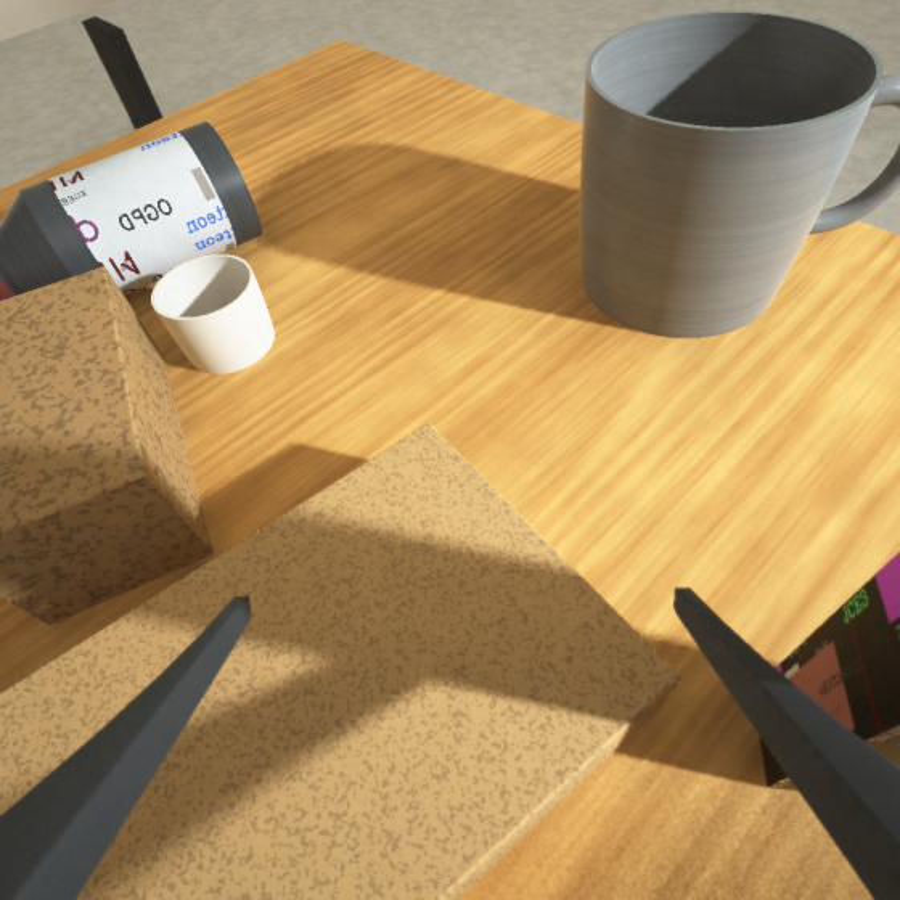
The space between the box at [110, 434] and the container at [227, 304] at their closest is 0.4 inches.
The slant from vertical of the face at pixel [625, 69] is 1°.
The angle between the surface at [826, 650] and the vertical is 0°.
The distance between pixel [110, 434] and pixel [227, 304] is 4.9 inches.
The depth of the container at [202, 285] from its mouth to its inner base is 1.2 inches.
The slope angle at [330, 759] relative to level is 0°.
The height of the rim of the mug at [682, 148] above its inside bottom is 3.3 inches.
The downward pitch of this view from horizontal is 53°.
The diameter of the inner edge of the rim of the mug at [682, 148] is 3.7 inches.
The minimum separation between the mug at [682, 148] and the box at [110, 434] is 7.3 inches.
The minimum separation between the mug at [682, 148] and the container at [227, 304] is 5.7 inches.
